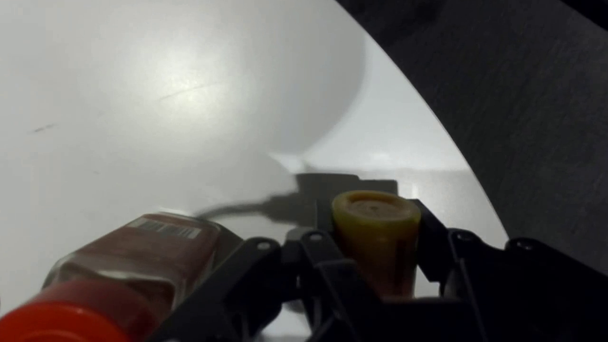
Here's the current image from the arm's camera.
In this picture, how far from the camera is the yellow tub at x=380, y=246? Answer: Around 134 millimetres.
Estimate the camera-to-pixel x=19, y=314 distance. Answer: Around 88 millimetres.
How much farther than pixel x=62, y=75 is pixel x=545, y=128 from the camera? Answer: Around 738 millimetres.
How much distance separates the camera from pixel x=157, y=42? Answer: Around 182 millimetres.
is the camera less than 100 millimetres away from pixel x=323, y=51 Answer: No.
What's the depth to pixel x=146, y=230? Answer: Around 152 millimetres.
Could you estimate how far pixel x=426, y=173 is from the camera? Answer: Around 195 millimetres.
